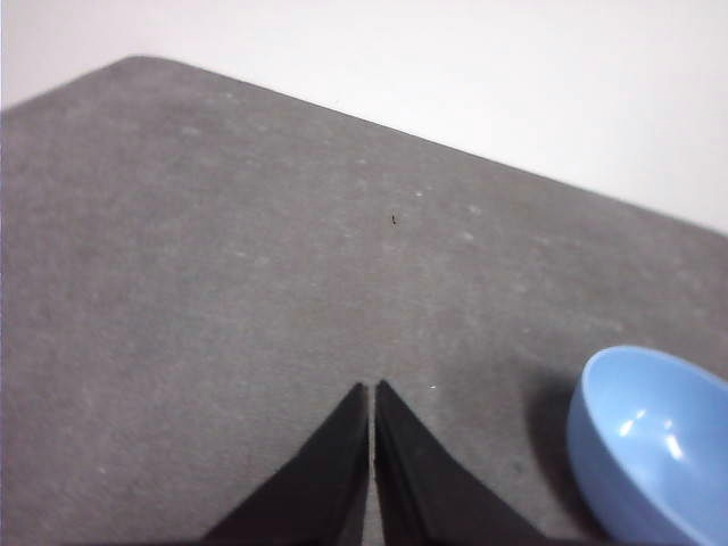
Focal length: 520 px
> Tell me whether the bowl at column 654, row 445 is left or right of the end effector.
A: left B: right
B
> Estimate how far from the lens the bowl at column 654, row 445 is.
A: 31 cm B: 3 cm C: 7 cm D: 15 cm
A
